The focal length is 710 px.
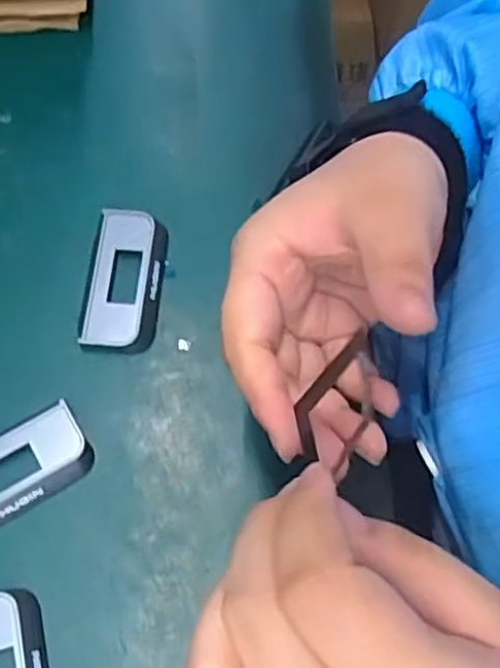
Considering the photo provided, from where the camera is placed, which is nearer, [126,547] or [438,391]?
[438,391]

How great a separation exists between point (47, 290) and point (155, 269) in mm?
57

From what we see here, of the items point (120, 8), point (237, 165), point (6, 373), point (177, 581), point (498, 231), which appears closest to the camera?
point (498, 231)

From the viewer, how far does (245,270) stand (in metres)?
0.268

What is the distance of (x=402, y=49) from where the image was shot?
0.326m

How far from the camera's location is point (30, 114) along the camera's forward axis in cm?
40.9

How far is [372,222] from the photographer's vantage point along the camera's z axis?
243 millimetres

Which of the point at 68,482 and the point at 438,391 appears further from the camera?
the point at 68,482

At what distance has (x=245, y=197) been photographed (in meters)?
0.387

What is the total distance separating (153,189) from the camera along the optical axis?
387mm

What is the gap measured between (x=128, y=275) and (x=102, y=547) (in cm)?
13.1

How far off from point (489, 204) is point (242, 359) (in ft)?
0.364

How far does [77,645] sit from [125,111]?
0.285 meters

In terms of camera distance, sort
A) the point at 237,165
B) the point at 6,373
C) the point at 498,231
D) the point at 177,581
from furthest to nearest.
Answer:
the point at 237,165 → the point at 6,373 → the point at 177,581 → the point at 498,231

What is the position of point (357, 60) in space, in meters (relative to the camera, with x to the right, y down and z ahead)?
(0.114, -0.290, 0.748)

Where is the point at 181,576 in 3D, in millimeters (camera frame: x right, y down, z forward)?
(-30, 106, 313)

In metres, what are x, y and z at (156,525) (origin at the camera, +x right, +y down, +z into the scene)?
(-0.042, 0.086, 0.321)

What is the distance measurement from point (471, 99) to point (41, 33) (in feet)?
0.868

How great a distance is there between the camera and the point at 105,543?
0.317 m

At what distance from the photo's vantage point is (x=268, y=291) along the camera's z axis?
0.864 ft

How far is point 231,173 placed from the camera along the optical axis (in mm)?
395

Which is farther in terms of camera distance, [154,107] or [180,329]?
[154,107]

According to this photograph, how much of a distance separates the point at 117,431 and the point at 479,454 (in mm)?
167
